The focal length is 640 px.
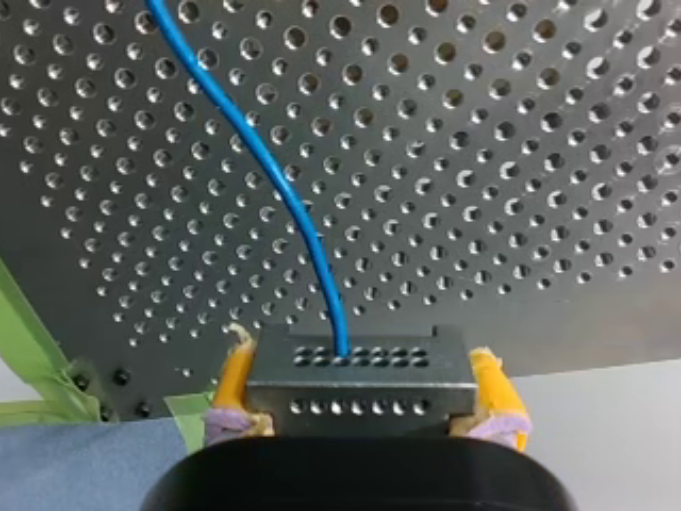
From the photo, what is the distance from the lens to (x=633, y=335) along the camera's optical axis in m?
0.35

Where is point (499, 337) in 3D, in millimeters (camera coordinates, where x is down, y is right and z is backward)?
(47, 90, -361)

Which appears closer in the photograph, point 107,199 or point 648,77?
point 648,77

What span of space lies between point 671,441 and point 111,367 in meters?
0.36

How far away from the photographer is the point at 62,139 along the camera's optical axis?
0.31 m

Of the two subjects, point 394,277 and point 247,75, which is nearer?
point 247,75

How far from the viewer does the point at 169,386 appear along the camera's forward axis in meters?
0.41

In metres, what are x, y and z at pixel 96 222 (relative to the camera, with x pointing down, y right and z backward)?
(-0.017, -0.127, -0.340)

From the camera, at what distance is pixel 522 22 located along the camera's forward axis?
0.859 ft

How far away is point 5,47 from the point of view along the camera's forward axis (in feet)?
0.95

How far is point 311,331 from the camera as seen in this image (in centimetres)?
37.0

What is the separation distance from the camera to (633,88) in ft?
0.89

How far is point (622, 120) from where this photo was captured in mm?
281

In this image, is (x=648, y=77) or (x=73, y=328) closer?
(x=648, y=77)

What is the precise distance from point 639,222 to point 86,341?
1.047ft

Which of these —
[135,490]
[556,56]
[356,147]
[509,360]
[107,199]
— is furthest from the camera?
[135,490]

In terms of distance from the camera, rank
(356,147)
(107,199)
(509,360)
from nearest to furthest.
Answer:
1. (356,147)
2. (107,199)
3. (509,360)

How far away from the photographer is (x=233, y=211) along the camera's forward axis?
327mm

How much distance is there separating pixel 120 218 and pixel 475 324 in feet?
0.66

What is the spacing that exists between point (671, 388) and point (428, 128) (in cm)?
22.3

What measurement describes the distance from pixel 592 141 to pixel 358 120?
106 millimetres

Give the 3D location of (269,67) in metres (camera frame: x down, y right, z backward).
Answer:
(-0.082, -0.031, -0.282)

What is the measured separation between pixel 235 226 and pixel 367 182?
0.07 m
